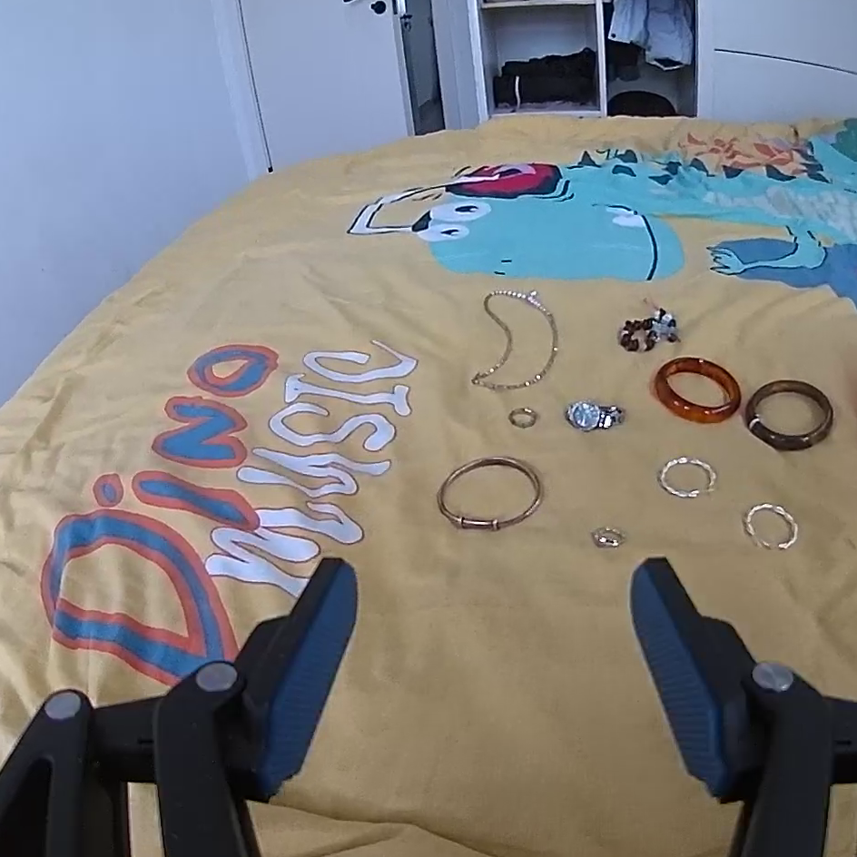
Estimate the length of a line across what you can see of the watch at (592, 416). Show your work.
Real size ≈ 4.6 cm
Opposite edges: (566, 416), (623, 416)
Size in the image = 623 - 566 = 57 px
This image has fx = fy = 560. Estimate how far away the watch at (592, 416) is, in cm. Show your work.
Distance = focal length * real size / size in the image = 560 * 4.6 / 57 = 45.2 cm
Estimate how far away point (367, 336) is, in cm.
53.7
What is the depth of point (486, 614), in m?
0.304
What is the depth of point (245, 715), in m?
0.067
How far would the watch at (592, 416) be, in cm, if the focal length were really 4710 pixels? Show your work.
Distance = focal length * real size / size in the image = 4710 * 4.6 / 57 = 380.1 cm
